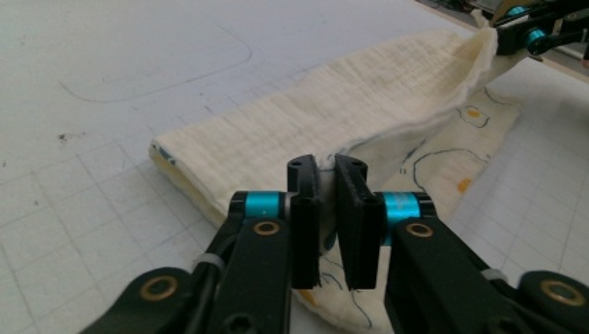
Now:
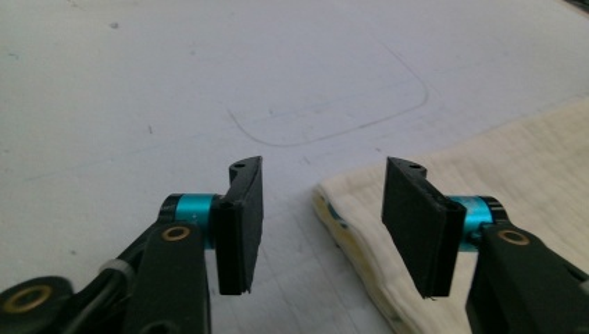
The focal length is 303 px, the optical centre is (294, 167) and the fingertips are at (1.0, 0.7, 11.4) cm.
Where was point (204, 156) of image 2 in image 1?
[33, 117]
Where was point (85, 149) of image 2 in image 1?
out of view
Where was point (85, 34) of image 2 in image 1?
out of view
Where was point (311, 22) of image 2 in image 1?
[149, 12]
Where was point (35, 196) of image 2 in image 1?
out of view
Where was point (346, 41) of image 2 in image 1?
[180, 23]
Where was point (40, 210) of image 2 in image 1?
out of view
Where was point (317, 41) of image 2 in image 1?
[153, 25]
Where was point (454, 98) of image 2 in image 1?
[275, 54]
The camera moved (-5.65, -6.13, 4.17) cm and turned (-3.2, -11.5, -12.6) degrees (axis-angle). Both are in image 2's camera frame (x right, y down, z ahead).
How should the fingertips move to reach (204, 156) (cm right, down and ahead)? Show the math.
Match in image 1: (33, 117)
Lens distortion: small
Without the rotation = (33, 117) rotated by (3.2, 11.5, 12.6) degrees = (137, 64)
Disparity in y = 64 − 156 = -92 px
Pixels from centre = 64 − 167 = -103 px
Depth = (focal length × move down − pixels from centre × move ahead) / disparity = (303 × (-6.13) − (-103) × 4.17) / (-92) = (-1857.39 − (-429.51)) / (-92) = -1427.88 / (-92) = 15.5 cm
Right of the camera = (x − centre x) × depth / focal length = (204 − 294) × 15.5 / 303 = -4.6 cm
Down from the camera = (y − centre y) × depth / focal length = (156 − 167) × 15.5 / 303 = -0.6 cm
From the fingertips = (right, down, depth) − fingertips = (-4.6, -0.6, 15.5) − (1.0, 0.7, 11.4) = (-5.6, -1.3, 4.1) cm
Between the fingers? no
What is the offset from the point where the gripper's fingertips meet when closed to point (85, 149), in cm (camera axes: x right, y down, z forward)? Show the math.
Match in image 1: out of view, so can't triangulate
Depth by eye ≈ 14.2 cm
Right of the camera = (x − centre x) × depth / focal length = (85 − 294) × 14.2 / 303 = -9.8 cm
Down from the camera = (y − centre y) × depth / focal length = (149 − 167) × 14.2 / 303 = -0.8 cm
From the fingertips = (right, down, depth) − fingertips = (-9.8, -0.8, 14.2) − (1.0, 0.7, 11.4) = (-10.8, -1.5, 2.8) cm
Between the fingers? no
